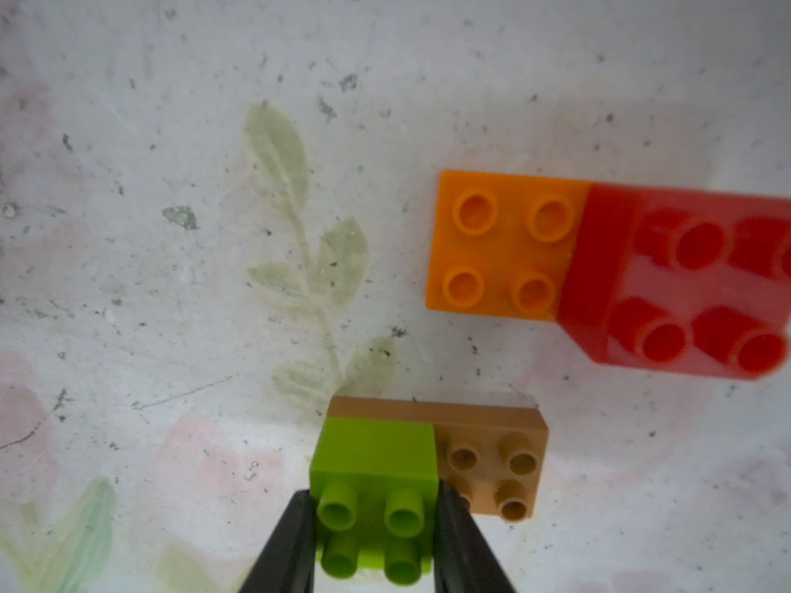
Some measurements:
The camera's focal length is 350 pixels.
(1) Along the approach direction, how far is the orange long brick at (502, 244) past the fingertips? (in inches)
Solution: 0.6 in
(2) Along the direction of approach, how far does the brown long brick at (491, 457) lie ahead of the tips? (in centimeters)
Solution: 1.1 cm
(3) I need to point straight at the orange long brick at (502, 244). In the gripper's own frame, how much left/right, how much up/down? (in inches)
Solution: Right 1.2 in and up 2.5 in
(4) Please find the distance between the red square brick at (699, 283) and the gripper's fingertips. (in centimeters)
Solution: 8.6 cm
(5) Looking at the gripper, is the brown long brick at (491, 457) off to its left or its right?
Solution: Right
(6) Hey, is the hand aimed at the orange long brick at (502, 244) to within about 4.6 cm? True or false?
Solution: False
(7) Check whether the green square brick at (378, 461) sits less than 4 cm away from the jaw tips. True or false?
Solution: True
